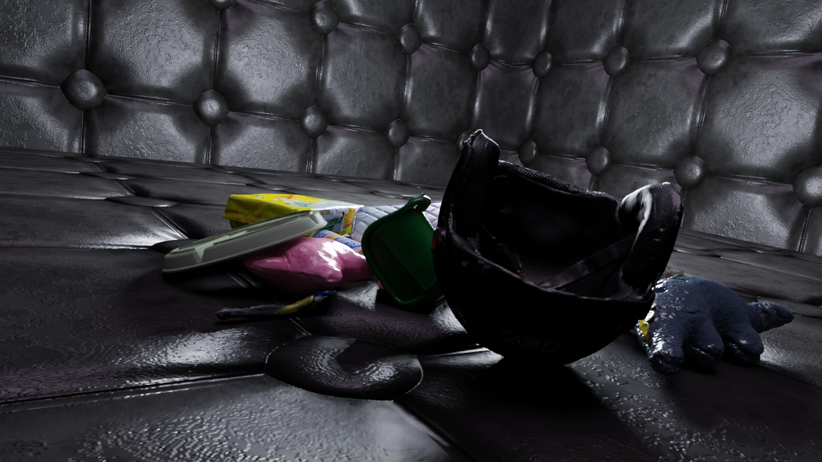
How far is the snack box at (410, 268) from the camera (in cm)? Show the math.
Edge pixels: (406, 219), (406, 306)
True size: about 12.8 cm
Size in the image = 306 - 219 = 87 px
Focal length: about 590 px
Distance = focal length * true size / size in the image = 590 * 12.8 / 87 = 86.8 cm
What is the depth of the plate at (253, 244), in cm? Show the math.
Edge pixels: (162, 265), (322, 217)
True size: about 23.2 cm
Size in the image = sqrt((322 - 162)^2 + (265 - 217)^2) = 167 px
Distance = focal length * true size / size in the image = 590 * 23.2 / 167 = 82.0 cm
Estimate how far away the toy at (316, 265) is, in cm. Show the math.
Edge pixels: (244, 260), (372, 277)
True size: about 17.6 cm
Size in the image = sqrt((372 - 244)^2 + (277 - 260)^2) = 129 px
Distance = focal length * true size / size in the image = 590 * 17.6 / 129 = 80.5 cm
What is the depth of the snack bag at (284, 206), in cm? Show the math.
Edge pixels: (225, 208), (355, 217)
True size: about 23.5 cm
Size in the image = sqrt((355 - 225)^2 + (217 - 208)^2) = 130 px
Distance = focal length * true size / size in the image = 590 * 23.5 / 130 = 106.7 cm
